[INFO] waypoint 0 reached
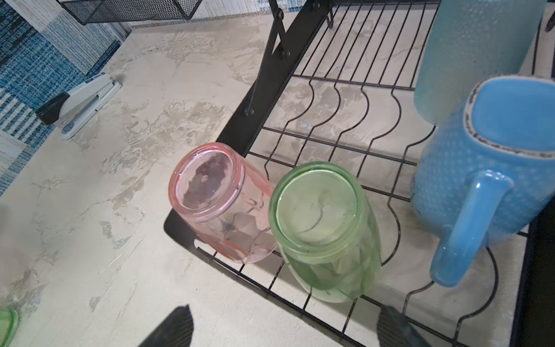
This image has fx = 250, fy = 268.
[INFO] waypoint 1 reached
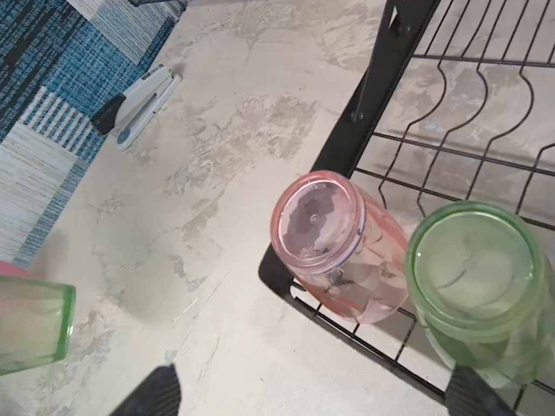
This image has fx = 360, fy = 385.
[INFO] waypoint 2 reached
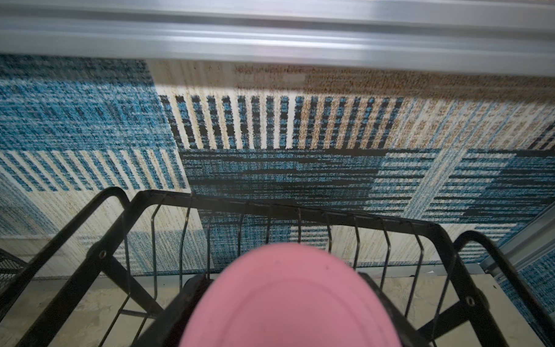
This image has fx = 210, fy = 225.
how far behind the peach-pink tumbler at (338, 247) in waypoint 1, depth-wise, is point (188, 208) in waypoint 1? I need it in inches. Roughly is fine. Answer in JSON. {"value_in": 11}
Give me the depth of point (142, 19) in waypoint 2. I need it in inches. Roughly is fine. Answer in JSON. {"value_in": 4}
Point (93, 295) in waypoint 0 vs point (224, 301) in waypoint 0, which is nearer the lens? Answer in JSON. {"value": "point (224, 301) in waypoint 0"}
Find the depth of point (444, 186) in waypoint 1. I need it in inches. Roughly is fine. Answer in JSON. {"value_in": 12}
